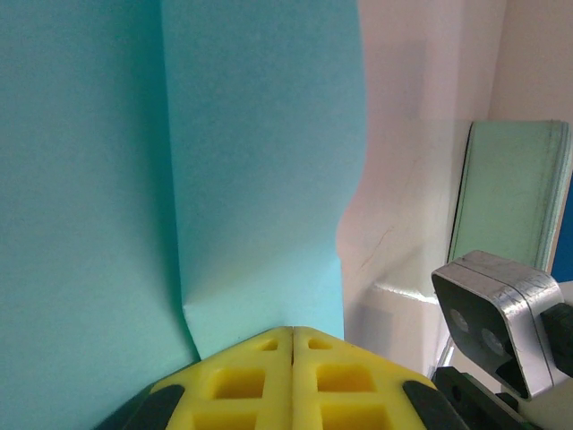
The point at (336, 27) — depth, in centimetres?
Estimated at 10.2 centimetres.
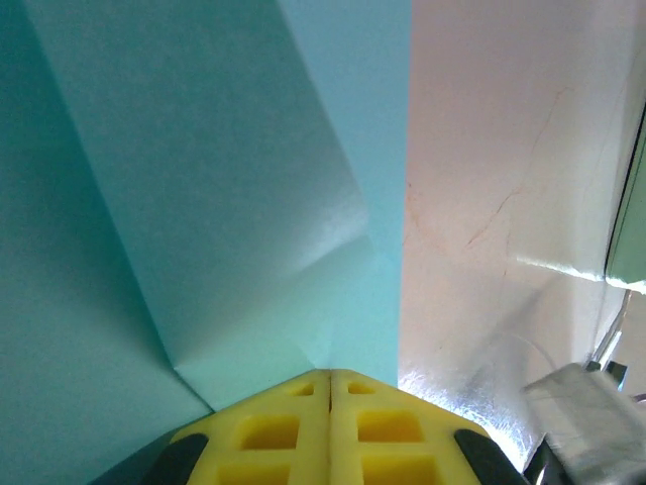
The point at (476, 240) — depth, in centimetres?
Estimated at 14.1 centimetres.
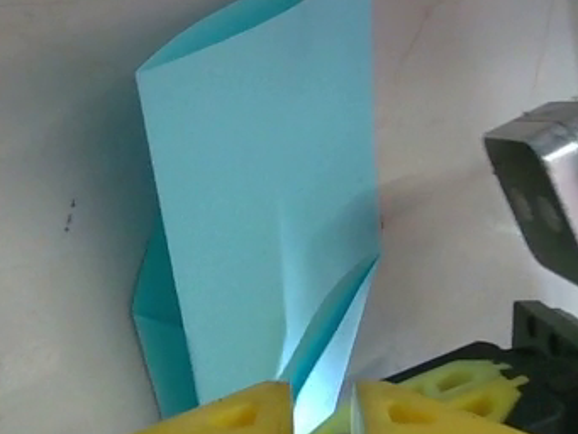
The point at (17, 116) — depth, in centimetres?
Estimated at 12.8 centimetres.
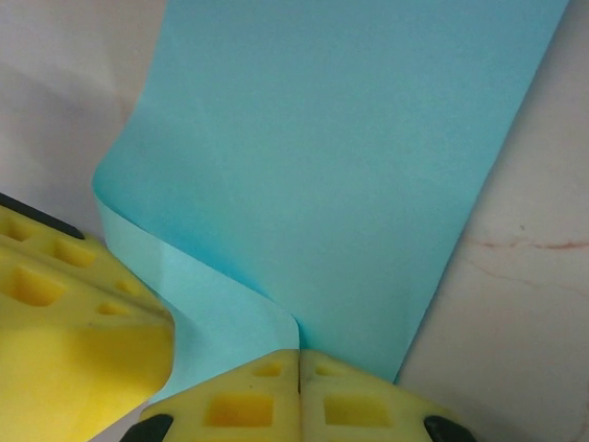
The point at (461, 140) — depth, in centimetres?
Estimated at 7.6 centimetres.
